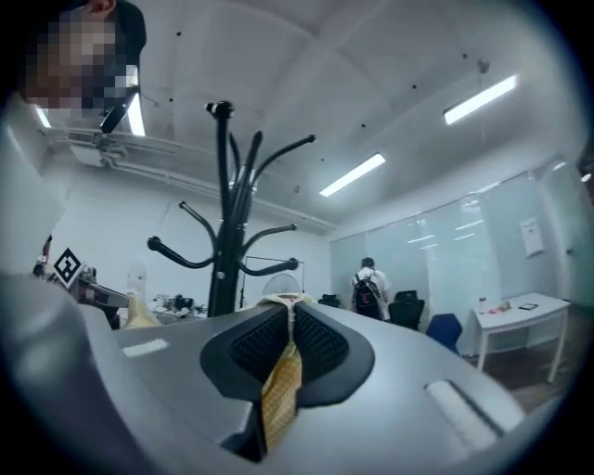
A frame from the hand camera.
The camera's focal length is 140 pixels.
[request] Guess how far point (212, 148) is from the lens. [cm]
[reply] That's 227.2 cm.
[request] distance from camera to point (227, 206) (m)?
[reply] I'd estimate 0.247 m.
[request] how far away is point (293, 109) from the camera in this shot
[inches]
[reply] Looks like 68.4 in.
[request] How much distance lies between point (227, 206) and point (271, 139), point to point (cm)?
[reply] ~262.9 cm
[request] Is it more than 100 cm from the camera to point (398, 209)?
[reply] Yes
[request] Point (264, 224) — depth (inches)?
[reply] Looks like 119.8 in.
